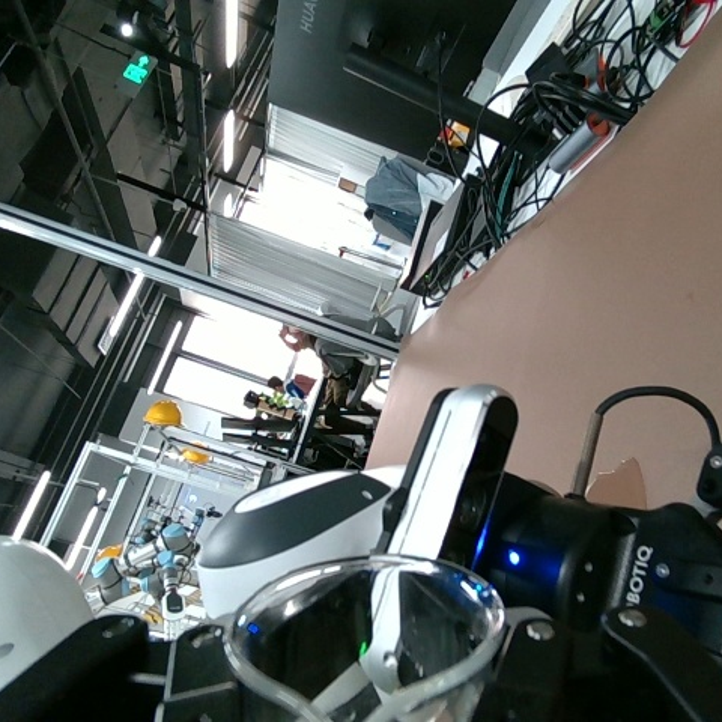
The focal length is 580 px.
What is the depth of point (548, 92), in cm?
69.7
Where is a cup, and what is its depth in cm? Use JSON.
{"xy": [369, 638], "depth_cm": 14.2}
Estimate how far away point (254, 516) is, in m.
0.28
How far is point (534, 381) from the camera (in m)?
0.63
